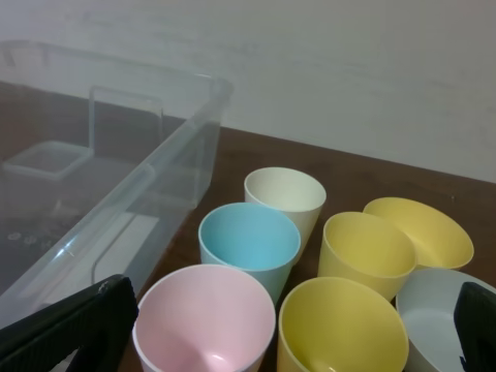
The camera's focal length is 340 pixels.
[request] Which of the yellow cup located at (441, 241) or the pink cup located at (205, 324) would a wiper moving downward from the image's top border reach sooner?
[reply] the yellow cup
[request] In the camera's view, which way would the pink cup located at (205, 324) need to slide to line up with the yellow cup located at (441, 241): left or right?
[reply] right
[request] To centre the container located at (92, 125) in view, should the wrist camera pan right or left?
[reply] left
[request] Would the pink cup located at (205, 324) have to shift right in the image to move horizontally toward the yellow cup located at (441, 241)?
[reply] yes
